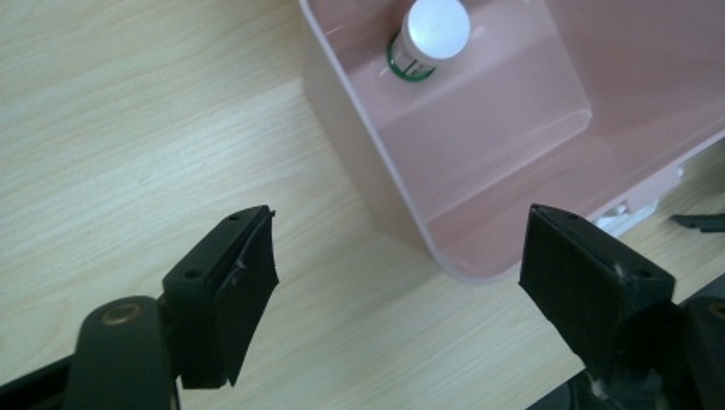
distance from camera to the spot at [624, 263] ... 7.0 centimetres
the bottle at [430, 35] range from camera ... 22.3 centimetres
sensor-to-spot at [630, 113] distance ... 27.0 centimetres
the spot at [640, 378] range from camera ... 7.0 centimetres
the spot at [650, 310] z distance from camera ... 6.6 centimetres
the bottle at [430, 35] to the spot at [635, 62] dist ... 15.6 centimetres
